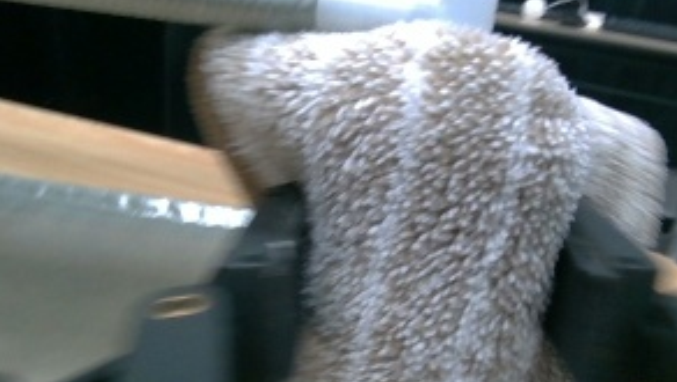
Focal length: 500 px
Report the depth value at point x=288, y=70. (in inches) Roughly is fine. 4
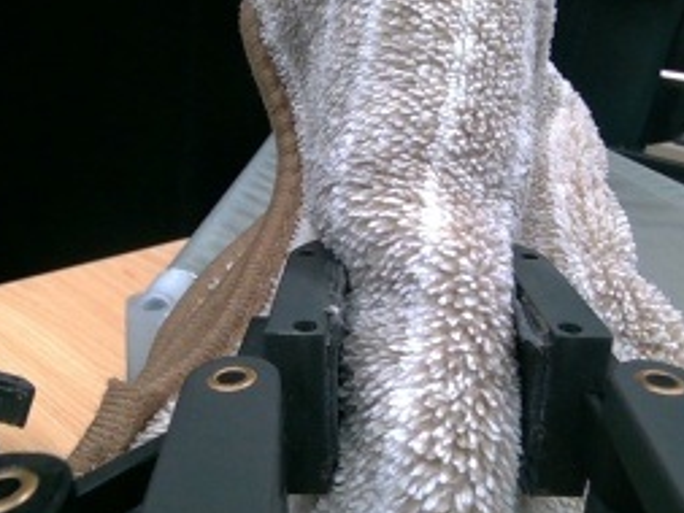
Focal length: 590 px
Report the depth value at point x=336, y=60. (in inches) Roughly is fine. 4
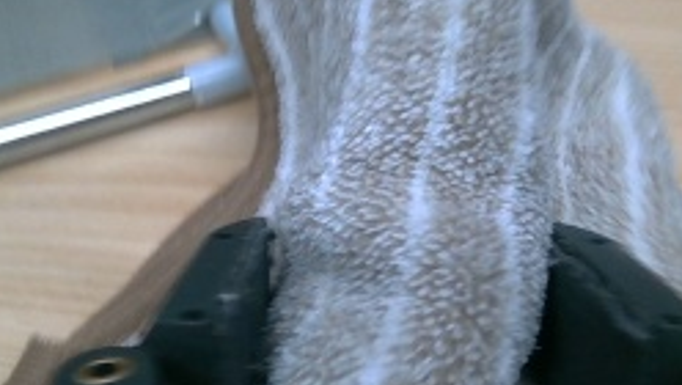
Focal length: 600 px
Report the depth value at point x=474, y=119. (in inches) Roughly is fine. 4
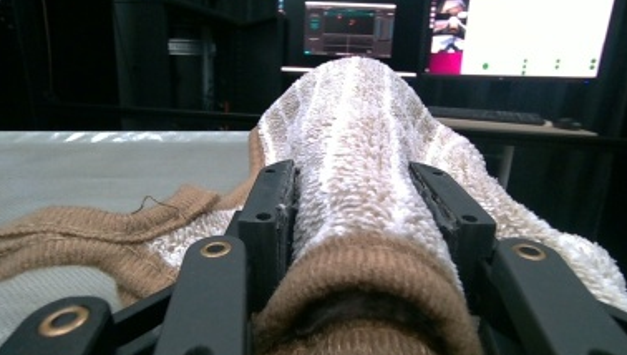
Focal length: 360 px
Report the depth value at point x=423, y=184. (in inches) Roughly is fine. 4
